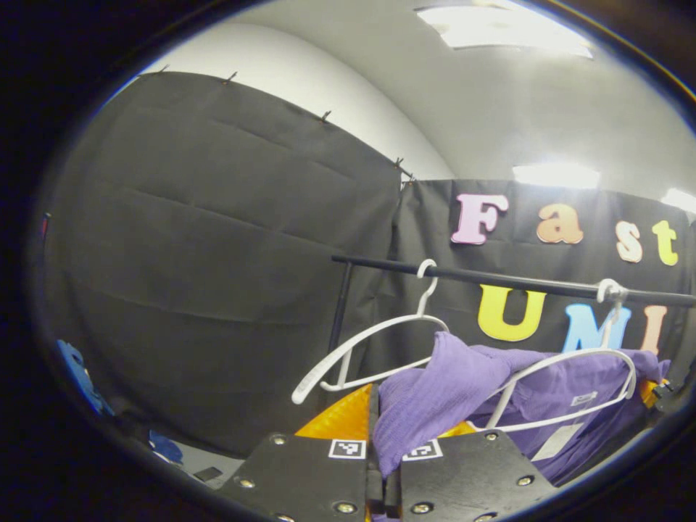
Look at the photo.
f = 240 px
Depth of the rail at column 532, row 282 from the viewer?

21.4 cm.

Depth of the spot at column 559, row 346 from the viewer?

59.5 cm.

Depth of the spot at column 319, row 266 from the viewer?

99.9 cm.

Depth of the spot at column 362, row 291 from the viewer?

112.4 cm.

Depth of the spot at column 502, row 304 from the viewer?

86.9 cm.

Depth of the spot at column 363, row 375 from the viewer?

100.7 cm.

